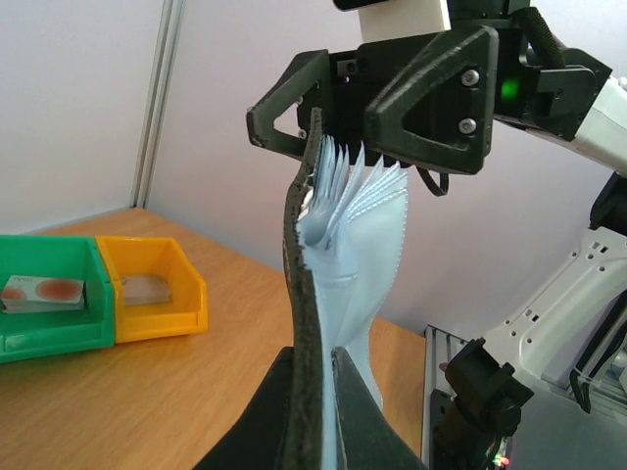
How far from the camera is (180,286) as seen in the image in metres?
0.581

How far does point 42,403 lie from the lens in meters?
0.388

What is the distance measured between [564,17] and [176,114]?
738 millimetres

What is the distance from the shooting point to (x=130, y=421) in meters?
0.401

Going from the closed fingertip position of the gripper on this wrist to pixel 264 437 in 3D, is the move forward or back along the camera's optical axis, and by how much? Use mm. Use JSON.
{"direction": "back", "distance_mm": 39}

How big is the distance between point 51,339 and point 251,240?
1.551 feet

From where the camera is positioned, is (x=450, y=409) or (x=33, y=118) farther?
(x=33, y=118)

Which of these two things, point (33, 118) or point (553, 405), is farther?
point (553, 405)

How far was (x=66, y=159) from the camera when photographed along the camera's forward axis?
0.701 metres

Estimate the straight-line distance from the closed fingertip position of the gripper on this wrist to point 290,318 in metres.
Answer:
0.586

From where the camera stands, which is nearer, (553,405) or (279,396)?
(279,396)

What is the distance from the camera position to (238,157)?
82.2 centimetres

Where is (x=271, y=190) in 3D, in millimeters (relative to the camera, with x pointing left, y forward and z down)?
(82, 814, -88)

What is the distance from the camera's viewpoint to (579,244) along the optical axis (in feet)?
1.443

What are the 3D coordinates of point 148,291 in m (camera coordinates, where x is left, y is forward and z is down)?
(0.249, 0.586, 0.091)

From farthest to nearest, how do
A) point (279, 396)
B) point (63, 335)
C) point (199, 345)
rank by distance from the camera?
point (199, 345), point (63, 335), point (279, 396)

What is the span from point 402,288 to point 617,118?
525mm

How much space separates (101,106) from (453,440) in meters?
0.807

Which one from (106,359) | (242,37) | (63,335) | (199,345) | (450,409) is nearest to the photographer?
(63,335)

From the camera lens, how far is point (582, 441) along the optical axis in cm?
60.4

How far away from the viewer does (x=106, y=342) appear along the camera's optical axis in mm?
457

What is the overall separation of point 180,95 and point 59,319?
0.531 m

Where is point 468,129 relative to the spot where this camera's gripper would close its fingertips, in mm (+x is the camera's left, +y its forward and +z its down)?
(-71, 78, -80)

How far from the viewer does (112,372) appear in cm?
44.9

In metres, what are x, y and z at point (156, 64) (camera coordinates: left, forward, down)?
(0.326, 0.804, -0.355)

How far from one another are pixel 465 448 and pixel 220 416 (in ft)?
0.983

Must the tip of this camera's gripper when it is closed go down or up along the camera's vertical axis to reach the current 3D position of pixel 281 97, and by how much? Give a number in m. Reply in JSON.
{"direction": "up", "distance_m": 0.100}
